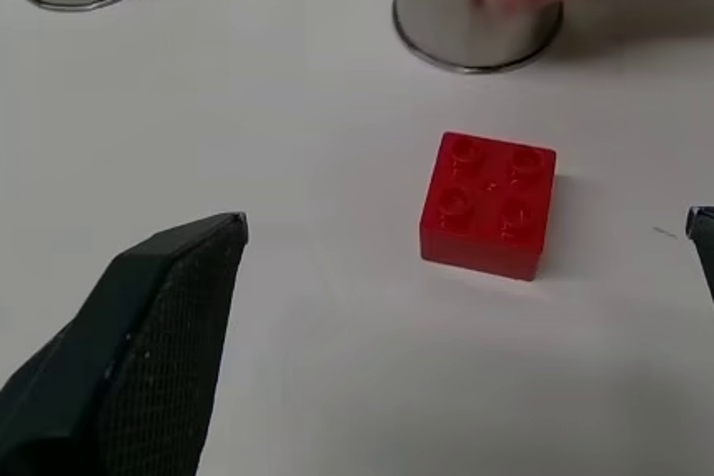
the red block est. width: 33 mm
